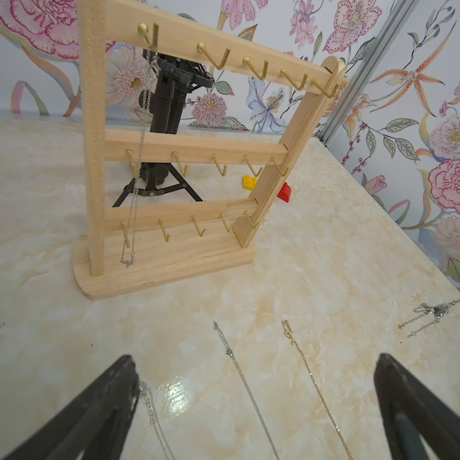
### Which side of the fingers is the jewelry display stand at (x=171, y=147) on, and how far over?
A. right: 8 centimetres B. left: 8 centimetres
B

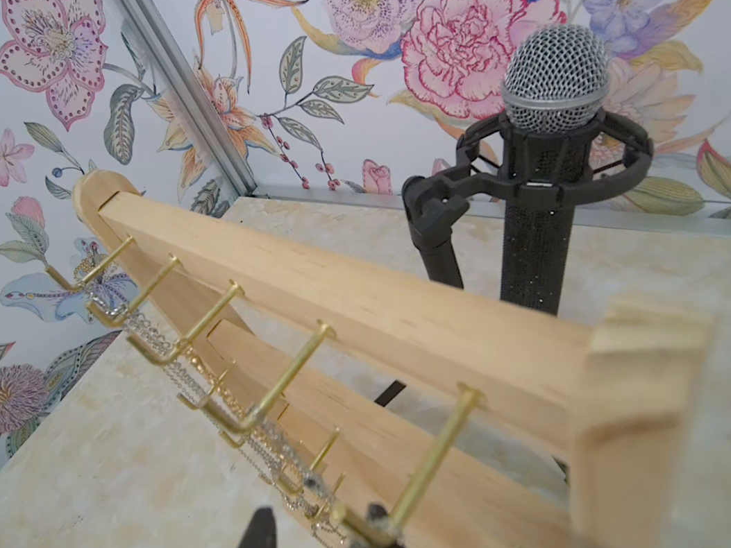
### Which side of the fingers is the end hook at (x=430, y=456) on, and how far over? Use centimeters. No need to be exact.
Right: 2 centimetres

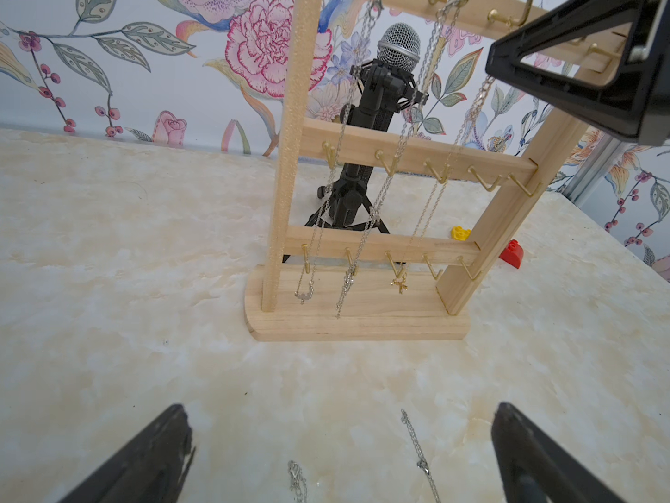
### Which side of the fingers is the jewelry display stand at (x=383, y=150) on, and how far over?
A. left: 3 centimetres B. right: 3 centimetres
B

